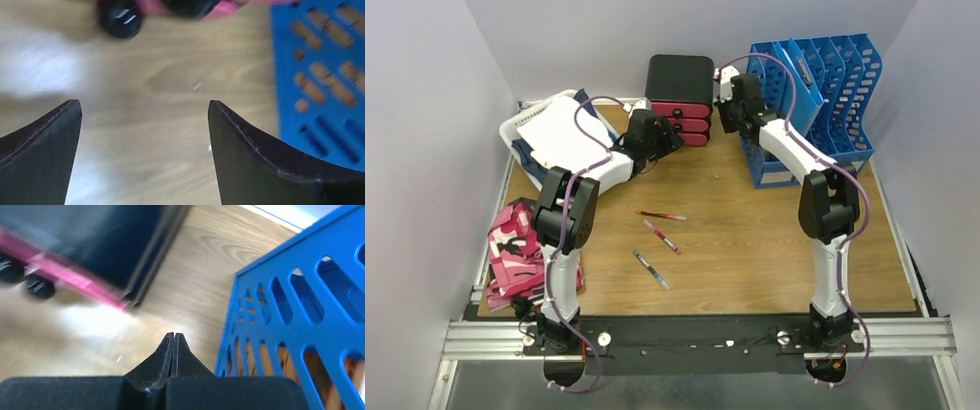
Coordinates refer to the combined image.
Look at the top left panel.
fingertip distance (the rack @ (352, 90)): 22.8 cm
